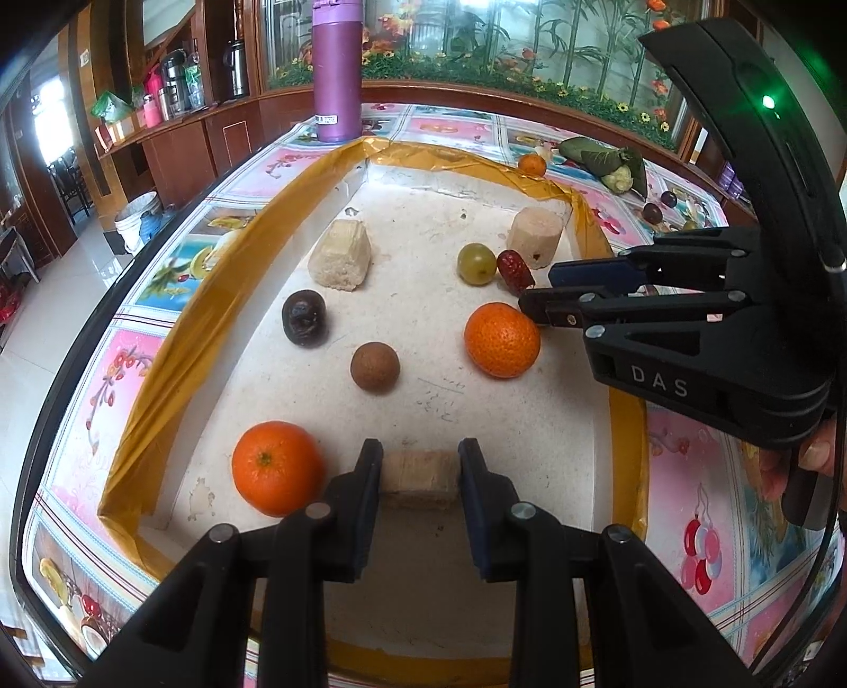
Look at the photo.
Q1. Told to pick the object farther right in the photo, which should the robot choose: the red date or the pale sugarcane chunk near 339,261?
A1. the red date

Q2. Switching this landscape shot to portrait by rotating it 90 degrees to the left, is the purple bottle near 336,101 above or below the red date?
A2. below

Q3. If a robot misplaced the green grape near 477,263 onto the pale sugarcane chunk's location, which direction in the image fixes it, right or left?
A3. right

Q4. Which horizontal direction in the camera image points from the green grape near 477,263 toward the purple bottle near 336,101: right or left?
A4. left

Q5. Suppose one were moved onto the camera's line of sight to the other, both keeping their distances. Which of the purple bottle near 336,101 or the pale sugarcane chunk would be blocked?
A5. the purple bottle

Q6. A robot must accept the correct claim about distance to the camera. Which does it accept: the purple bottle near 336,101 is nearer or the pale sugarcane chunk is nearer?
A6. the pale sugarcane chunk is nearer

